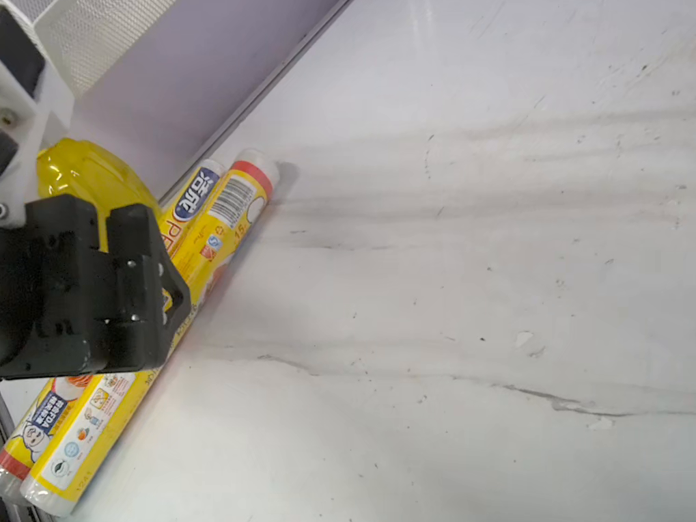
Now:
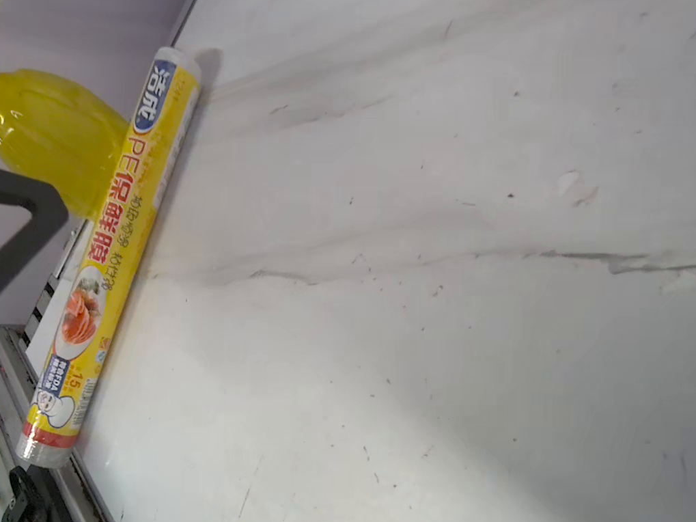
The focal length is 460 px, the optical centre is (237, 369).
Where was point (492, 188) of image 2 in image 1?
[469, 331]
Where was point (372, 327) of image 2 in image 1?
[365, 419]
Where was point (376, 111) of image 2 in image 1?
[381, 254]
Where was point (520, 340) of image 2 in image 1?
[486, 448]
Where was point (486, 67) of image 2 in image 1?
[468, 245]
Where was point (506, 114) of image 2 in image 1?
[481, 281]
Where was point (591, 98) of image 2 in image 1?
[542, 285]
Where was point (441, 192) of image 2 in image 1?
[429, 325]
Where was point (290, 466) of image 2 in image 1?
out of view
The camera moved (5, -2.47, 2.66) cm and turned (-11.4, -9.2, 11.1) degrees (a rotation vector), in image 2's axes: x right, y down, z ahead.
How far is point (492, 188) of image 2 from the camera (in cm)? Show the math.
Match in image 1: (469, 331)
Lens distortion: small, but non-square pixels can throw off triangulation
Estimated depth ≈ 20.7 cm
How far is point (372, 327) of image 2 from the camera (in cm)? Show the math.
Match in image 1: (365, 419)
Lens distortion: small
Without the rotation = (365, 419) rotated by (11.4, 9.2, -11.1) degrees = (448, 293)
Disparity in x = 448 - 372 = 76 px
Pixels from centre = 448 - 237 = 211 px
Depth = (focal length * move right - pixels from centre * move ahead) / disparity = (460 * 5 - 211 * 2.66) / 76 = (2300 - 561.26) / 76 = 1738.74 / 76 = 22.9 cm
